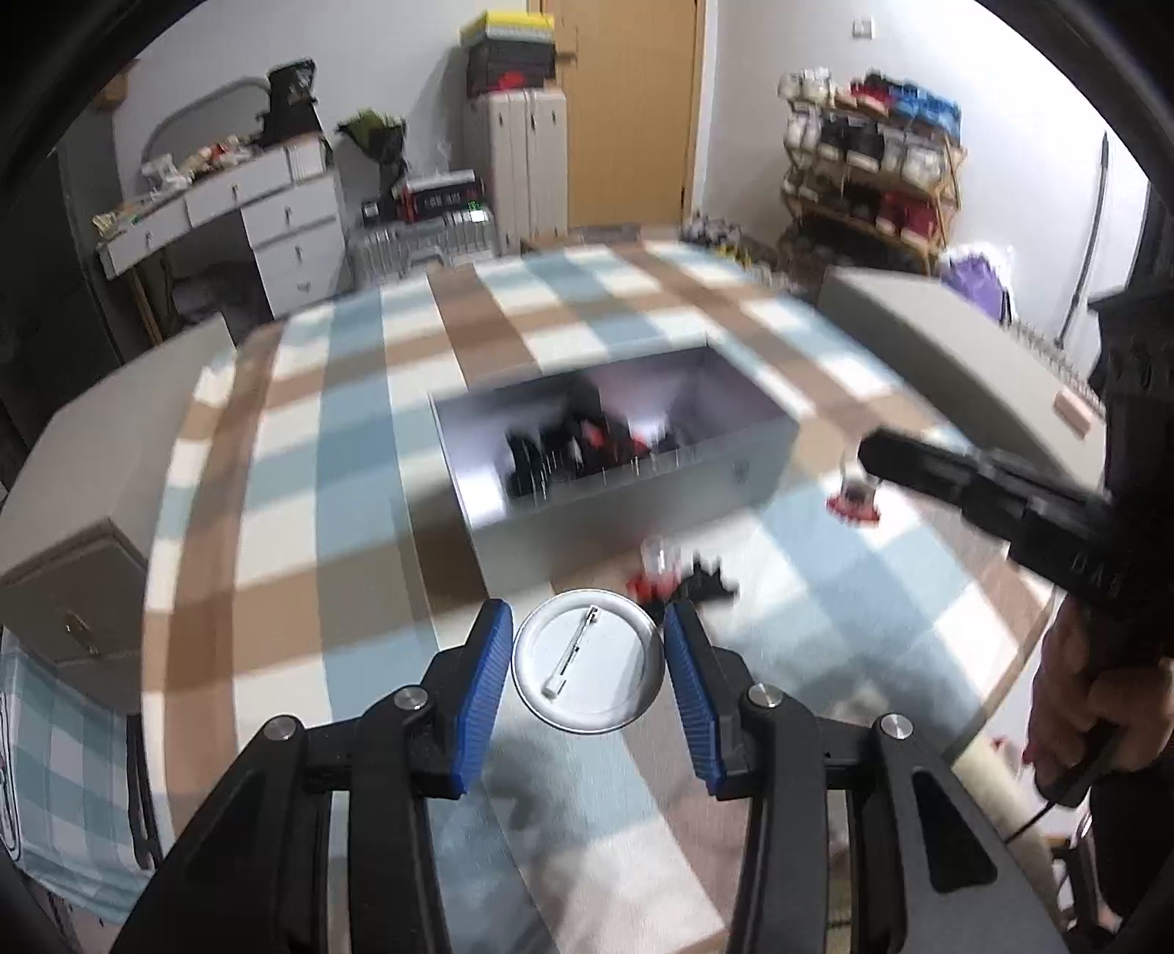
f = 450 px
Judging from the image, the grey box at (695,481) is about 7.7 in long.
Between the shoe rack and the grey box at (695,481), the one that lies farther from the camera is the shoe rack.
